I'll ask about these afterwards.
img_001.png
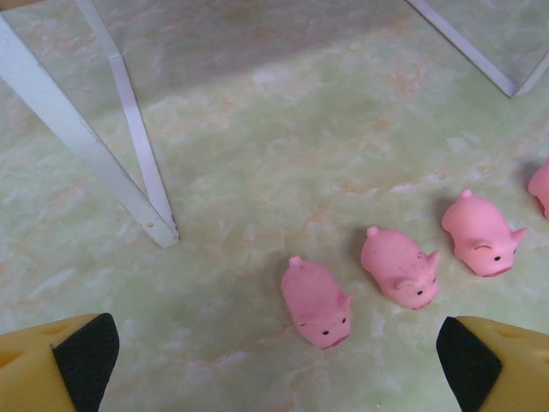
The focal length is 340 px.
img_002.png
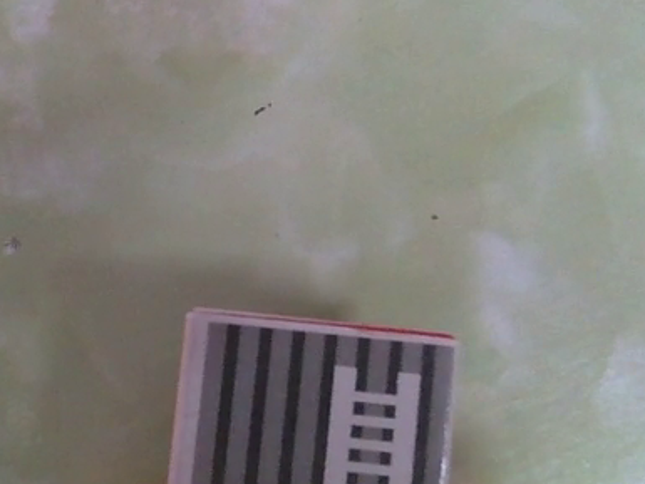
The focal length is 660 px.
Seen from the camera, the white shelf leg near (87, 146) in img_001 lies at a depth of 13 centimeters.
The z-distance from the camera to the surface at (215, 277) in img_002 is 10 centimeters.
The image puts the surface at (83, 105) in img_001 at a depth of 28 centimeters.
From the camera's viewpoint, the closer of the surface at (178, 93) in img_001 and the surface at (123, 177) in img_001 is the surface at (123, 177) in img_001.
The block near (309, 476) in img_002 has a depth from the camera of 6 centimeters.
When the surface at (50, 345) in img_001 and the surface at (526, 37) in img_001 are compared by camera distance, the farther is the surface at (526, 37) in img_001.
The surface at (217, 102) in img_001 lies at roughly 27 centimeters from the camera.
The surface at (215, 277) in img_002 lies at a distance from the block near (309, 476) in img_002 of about 4 centimeters.
